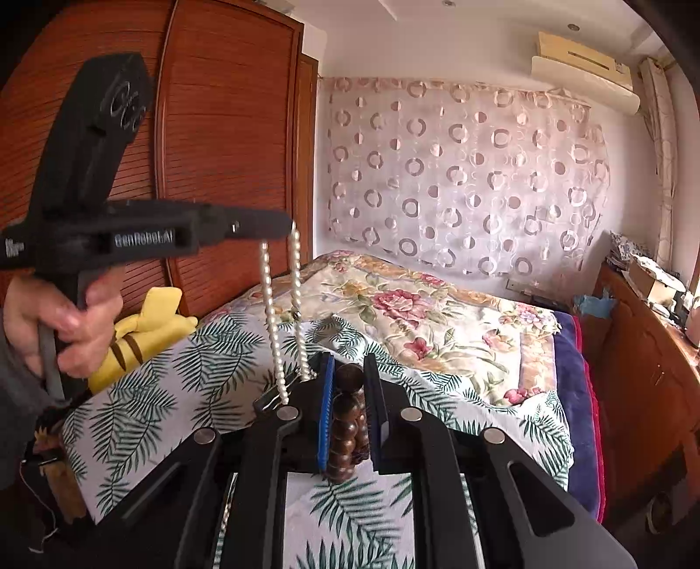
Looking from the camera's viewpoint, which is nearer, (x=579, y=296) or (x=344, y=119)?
(x=579, y=296)

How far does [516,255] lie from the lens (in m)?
1.71

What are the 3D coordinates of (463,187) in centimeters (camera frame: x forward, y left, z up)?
(173.0, -83.7, 79.0)

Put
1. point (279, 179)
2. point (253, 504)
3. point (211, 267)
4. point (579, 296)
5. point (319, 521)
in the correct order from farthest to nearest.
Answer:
point (579, 296)
point (279, 179)
point (211, 267)
point (319, 521)
point (253, 504)

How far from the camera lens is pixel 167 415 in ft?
1.00

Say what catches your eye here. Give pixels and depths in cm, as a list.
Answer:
- floral quilt [419,315]: 111.3 cm
- palm-leaf cover [174,372]: 38.4 cm

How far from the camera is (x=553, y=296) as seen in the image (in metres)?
1.63

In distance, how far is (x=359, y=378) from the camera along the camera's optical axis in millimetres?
110

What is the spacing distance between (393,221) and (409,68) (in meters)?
1.32

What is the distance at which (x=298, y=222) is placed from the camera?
4.797ft

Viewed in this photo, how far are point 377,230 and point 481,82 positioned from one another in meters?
1.51

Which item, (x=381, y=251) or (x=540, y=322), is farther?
(x=381, y=251)

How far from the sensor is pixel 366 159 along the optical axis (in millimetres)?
1991

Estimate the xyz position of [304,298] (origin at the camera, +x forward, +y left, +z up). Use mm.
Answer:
(1125, 185, -12)

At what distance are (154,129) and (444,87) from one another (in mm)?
1876

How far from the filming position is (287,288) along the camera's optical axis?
3.851 ft

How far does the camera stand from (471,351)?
0.90 metres

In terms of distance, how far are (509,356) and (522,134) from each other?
155.2 centimetres
